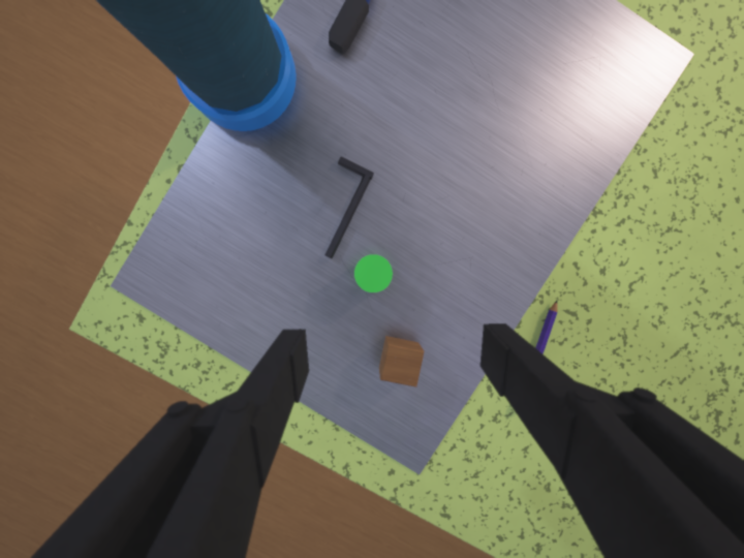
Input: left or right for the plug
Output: Left.
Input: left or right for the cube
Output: Right.
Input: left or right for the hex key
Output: Left.
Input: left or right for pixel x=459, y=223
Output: Right.
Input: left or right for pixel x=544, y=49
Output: Right.
